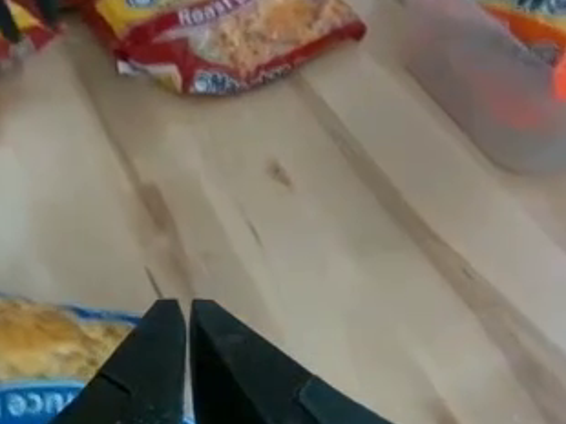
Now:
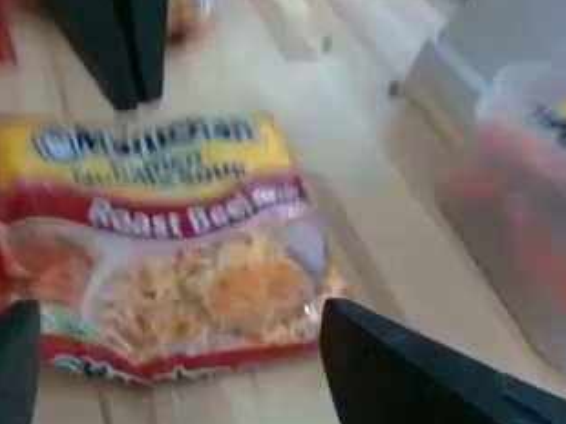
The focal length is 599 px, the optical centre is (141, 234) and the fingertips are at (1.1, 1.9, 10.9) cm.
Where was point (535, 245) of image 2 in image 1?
[470, 78]
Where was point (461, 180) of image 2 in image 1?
[411, 40]
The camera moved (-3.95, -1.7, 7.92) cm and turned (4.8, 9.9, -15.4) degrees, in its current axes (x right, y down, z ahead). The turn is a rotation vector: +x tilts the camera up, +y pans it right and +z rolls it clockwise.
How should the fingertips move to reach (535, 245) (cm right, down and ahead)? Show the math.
Same point in image 1: (470, 78)
Lens distortion: small
Corrected for the turn = (470, 78) rotated by (-4.8, -9.9, 15.4) degrees = (364, 211)
Disparity in x = 364 - 535 = -171 px
Pixels from centre = 364 - 141 = 223 px
Depth = (focal length * move right - pixels from centre * move ahead) / disparity = (599 * (-3.95) - 223 * 7.92) / (-171) = (-2366.05 - 1766.16) / (-171) = -4132.21 / (-171) = 24.2 cm
Right of the camera ~ 16.1 cm
Down from the camera ~ 0.4 cm
Offset = (right, down, depth) - fingertips = (16.1, 0.4, 24.2) - (1.1, 1.9, 10.9) = (15.0, -1.5, 13.3) cm
Between the fingers? no
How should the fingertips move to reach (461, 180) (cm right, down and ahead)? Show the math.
Same point in image 1: (411, 40)
Lens distortion: small
Corrected for the turn = (411, 40) rotated by (-4.8, -9.9, 15.4) degrees = (323, 163)
Disparity in x = 323 - 461 = -138 px
Pixels from centre = 323 - 141 = 182 px
Depth = (focal length * move right - pixels from centre * move ahead) / disparity = (599 * (-3.95) - 182 * 7.92) / (-138) = (-2366.05 - 1441.44) / (-138) = -3807.49 / (-138) = 27.6 cm
Right of the camera ~ 14.9 cm
Down from the camera ~ -2.5 cm
Offset = (right, down, depth) - fingertips = (14.9, -2.5, 27.6) - (1.1, 1.9, 10.9) = (13.8, -4.4, 16.7) cm
Between the fingers? no
